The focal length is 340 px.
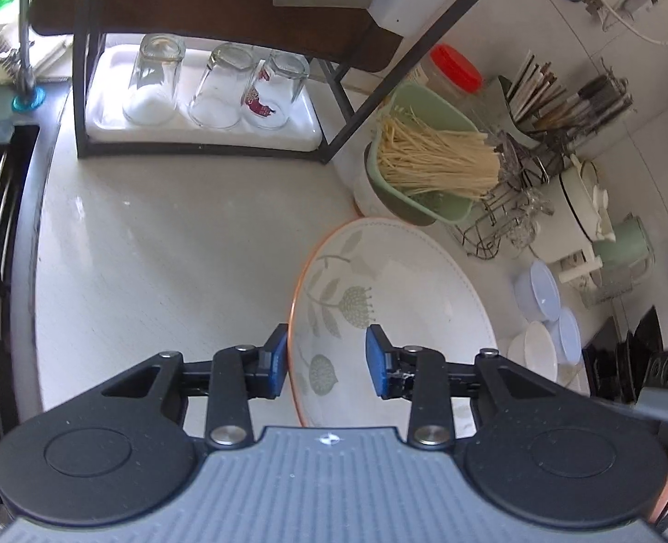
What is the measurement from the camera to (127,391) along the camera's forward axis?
7.5 cm

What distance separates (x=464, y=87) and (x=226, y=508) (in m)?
0.527

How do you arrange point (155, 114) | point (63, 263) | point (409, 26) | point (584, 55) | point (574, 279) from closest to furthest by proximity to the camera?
point (63, 263) < point (409, 26) < point (155, 114) < point (584, 55) < point (574, 279)

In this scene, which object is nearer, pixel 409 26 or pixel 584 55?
pixel 409 26

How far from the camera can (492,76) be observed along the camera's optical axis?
1.672 ft

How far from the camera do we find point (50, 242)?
220 millimetres

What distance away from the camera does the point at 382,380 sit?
0.108 m

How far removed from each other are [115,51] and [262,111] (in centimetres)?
20.7

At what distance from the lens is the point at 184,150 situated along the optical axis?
31.4 centimetres

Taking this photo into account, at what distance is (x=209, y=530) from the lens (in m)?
0.037

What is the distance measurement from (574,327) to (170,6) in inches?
32.40

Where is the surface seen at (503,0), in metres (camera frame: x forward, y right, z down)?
(0.348, 0.256, -0.398)

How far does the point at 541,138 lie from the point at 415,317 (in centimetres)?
60.4

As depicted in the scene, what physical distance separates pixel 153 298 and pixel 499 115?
59.0 centimetres

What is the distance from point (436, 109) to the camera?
0.355 m

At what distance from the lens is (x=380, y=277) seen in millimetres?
208

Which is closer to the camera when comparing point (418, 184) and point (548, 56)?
point (418, 184)

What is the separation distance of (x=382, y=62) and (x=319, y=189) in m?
0.182

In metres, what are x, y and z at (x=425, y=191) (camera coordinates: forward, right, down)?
(0.356, 0.099, -0.085)

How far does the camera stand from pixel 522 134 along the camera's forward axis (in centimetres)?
53.4

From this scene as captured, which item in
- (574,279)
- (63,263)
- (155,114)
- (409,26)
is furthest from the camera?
(574,279)

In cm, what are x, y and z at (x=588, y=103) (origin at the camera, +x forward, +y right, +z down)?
(54.2, 57.0, -36.1)

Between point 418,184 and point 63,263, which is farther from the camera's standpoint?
point 418,184
